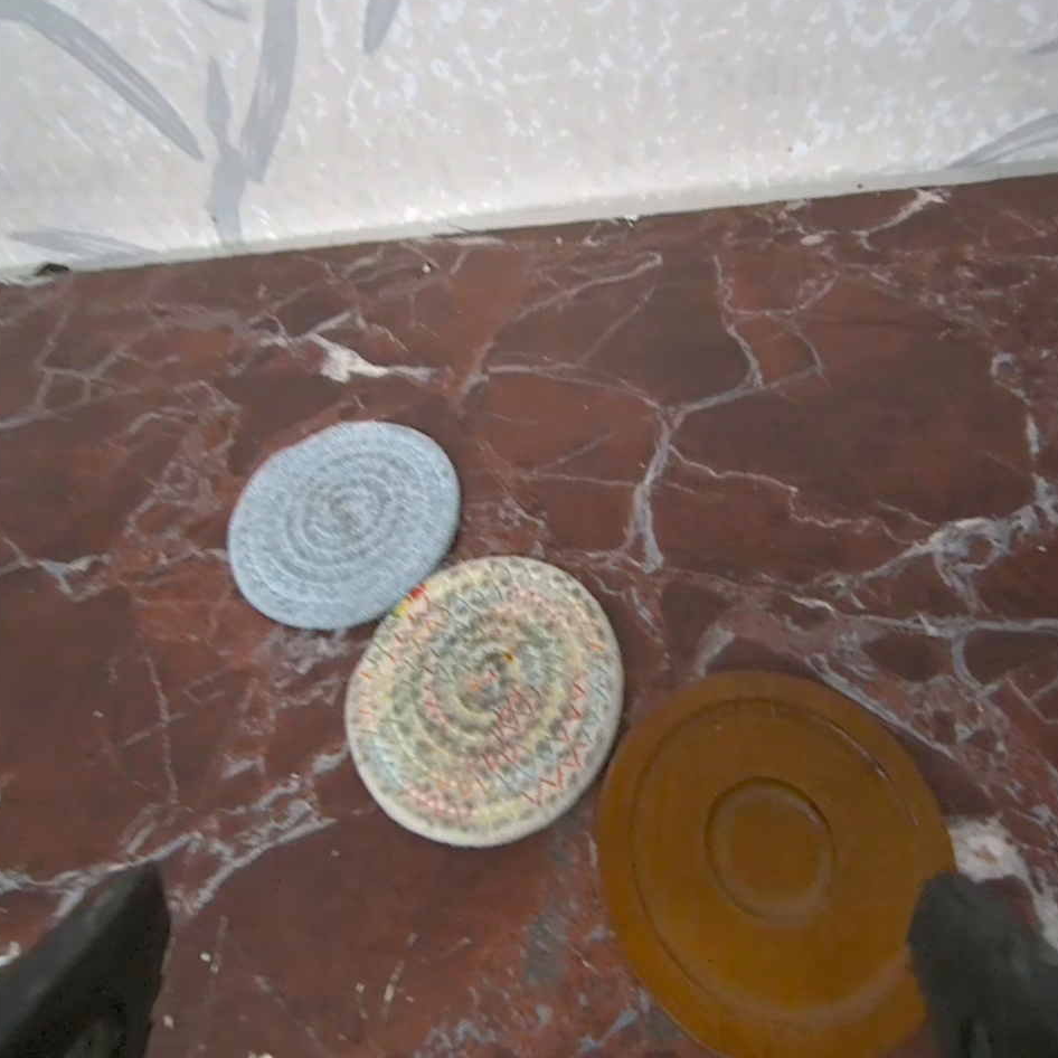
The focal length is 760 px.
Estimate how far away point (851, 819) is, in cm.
24.3
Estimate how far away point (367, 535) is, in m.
0.340
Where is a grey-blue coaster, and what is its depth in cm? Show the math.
Position in the image: (343, 526)
Edge pixels: (235, 581), (455, 471)
Apparent size = √((455 - 235)² + (581 - 471)²) = 246 px
True size ≈ 10.8 cm
Distance = focal length · true size / apparent size = 760 · 10.8 / 246 = 33.4 cm
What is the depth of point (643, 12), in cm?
41.5
